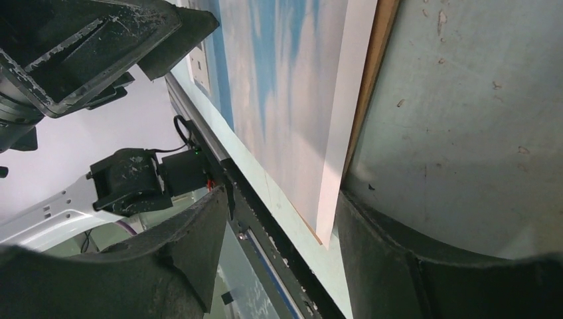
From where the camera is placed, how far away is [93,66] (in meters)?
0.155

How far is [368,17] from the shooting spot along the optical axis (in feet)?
0.329

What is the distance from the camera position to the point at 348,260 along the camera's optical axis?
12.0 cm

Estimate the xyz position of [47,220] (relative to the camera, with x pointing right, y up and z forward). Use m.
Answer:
(-0.302, -0.078, 0.362)

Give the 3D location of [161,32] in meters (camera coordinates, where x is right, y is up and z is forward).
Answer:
(-0.068, 0.071, 0.159)

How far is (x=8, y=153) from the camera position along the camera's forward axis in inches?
22.84

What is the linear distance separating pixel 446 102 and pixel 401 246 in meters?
0.045

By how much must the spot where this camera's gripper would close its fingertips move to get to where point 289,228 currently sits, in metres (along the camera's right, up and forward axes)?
(0.006, -0.040, 0.089)

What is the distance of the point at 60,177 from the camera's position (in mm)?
652

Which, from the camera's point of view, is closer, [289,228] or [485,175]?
[485,175]

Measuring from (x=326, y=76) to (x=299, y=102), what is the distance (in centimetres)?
3.0

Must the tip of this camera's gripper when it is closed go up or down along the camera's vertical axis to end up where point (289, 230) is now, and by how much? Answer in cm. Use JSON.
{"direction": "down", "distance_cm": 4.2}

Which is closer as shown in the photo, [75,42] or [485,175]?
[485,175]

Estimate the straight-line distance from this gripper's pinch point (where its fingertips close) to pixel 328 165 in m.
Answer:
0.028

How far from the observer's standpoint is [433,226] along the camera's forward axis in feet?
0.345

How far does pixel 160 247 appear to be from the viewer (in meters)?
0.073

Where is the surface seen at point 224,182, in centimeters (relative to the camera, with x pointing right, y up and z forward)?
(-7.7, -2.9, 37.4)

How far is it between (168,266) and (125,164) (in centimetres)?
36.0

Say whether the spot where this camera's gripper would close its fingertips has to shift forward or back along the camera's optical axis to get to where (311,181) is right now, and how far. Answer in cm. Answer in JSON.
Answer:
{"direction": "forward", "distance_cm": 2.0}

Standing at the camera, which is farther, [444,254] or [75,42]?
[75,42]

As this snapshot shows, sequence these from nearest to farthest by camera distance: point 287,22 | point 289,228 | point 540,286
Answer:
point 540,286 < point 287,22 < point 289,228

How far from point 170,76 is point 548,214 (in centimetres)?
59.9

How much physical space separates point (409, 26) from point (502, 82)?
0.106ft

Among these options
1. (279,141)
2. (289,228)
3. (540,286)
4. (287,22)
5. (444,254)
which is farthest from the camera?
(289,228)

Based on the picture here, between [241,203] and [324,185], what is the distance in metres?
0.209

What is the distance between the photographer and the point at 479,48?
74 mm

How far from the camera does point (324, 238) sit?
0.172m
